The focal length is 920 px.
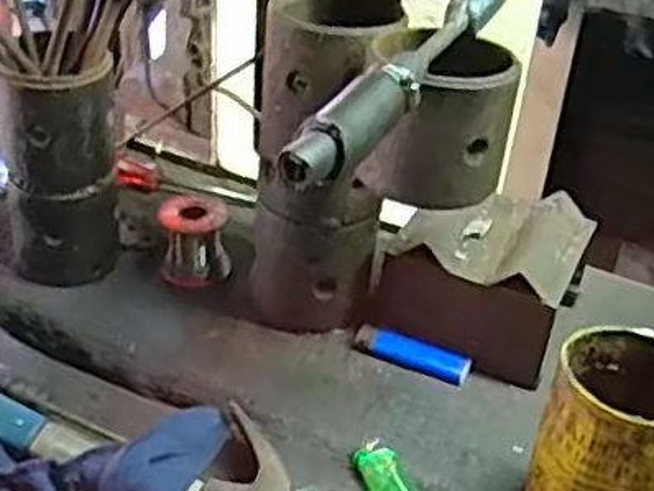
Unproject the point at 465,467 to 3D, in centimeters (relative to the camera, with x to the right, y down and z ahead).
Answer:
(8.5, 13.6, 57.5)

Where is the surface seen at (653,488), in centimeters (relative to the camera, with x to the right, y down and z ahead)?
(16.6, 12.4, 48.2)

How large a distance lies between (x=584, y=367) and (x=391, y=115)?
190 millimetres

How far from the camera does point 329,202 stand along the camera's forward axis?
61.5cm

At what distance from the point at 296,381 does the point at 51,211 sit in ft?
0.71

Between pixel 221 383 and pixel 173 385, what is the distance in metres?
0.04

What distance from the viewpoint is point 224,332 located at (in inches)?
26.19

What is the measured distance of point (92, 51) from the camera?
2.083 feet

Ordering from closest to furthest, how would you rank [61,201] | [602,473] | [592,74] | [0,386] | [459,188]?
[602,473]
[459,188]
[0,386]
[61,201]
[592,74]

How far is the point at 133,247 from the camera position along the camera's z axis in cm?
74.6

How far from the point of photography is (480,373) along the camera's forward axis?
0.65 meters

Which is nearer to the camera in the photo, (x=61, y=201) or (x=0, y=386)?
(x=0, y=386)

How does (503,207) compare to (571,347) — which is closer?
(571,347)

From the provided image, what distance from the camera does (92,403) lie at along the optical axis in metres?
0.60

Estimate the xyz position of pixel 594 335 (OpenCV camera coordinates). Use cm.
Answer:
(14.7, 5.0, 51.6)

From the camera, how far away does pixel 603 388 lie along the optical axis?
535mm

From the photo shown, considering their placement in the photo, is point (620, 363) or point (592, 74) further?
point (592, 74)

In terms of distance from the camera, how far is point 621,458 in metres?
0.47

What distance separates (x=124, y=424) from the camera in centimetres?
60.0

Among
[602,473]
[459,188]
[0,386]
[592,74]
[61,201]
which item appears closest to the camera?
[602,473]

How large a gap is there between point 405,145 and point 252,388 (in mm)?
206

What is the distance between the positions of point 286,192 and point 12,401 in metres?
0.22

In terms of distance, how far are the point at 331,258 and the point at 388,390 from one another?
0.10 m
